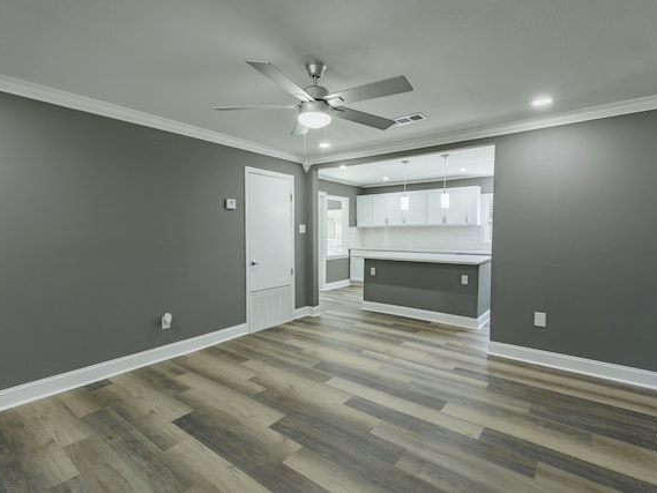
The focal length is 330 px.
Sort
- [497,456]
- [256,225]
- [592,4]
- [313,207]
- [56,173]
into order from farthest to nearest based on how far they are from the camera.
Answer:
[313,207], [256,225], [56,173], [497,456], [592,4]

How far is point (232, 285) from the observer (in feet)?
13.7

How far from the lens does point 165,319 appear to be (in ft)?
11.3

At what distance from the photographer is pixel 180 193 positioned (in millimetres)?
3570

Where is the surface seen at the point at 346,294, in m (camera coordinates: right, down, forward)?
(0.39, 1.04, 7.06)

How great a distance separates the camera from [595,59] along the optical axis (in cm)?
222

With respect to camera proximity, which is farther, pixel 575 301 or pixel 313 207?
pixel 313 207

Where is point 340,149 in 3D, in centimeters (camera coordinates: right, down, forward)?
(16, -138, 469)

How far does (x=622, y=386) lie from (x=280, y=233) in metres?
4.03

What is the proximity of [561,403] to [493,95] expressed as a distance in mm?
2557

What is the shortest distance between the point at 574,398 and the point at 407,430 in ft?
5.01

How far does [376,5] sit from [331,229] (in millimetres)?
6706

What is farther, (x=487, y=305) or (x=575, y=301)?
(x=487, y=305)

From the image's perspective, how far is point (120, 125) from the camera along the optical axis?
3.08 metres

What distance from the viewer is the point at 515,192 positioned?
351 centimetres

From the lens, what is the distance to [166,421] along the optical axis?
7.69ft

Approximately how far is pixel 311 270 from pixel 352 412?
9.72 feet

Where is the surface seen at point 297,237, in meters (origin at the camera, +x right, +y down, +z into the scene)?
(-0.49, -0.15, 5.13)

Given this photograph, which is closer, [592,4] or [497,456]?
[592,4]

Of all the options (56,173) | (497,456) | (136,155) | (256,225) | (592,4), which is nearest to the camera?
(592,4)

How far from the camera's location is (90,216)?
9.52ft

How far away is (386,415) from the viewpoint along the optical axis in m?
2.47

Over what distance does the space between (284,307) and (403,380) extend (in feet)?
7.59
